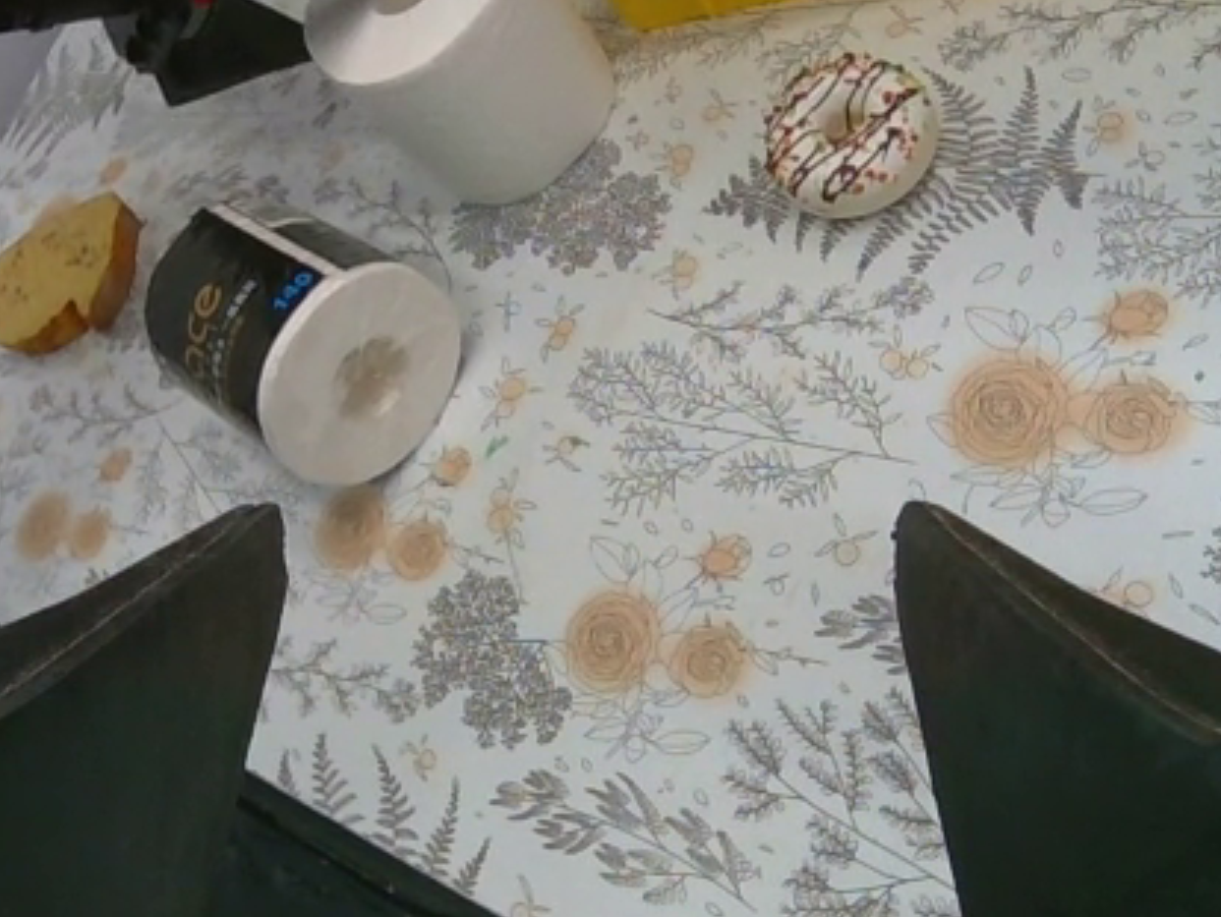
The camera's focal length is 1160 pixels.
Prompt: Please work out how wide the white donut at pixel 853,131 is. Tell me briefly.
Response: Around 6.5 cm, I'd say.

Prompt: Given the white donut at pixel 853,131 and the bread slice at pixel 60,278, return the one farther from the camera. Tell me briefly.
Response: My answer is the bread slice.

Prompt: From where this photo was taken, how far away is the plain white paper towel roll at pixel 461,51? Tell me briefly.
Response: That's 48.4 cm.

